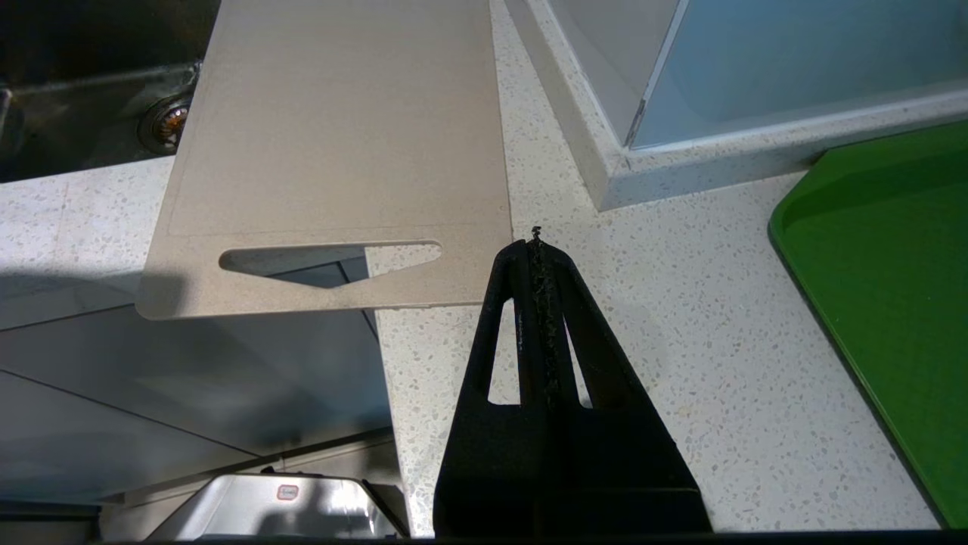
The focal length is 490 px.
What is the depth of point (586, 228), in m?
0.36
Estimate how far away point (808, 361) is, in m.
0.31
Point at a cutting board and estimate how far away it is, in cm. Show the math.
Pixel: (341, 136)
Opposite edges: (175, 160), (503, 145)
Apparent span = √((503 − 175)² + (160 − 145)²) = 328 px
Actual span ≈ 25.5 cm
Distance = focal length × actual span / apparent span = 490 × 25.5 / 328 = 38.1 cm
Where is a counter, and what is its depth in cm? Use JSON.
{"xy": [680, 364], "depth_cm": 31.1}
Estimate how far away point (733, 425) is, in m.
0.29
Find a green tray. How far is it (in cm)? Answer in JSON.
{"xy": [892, 288], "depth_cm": 34.0}
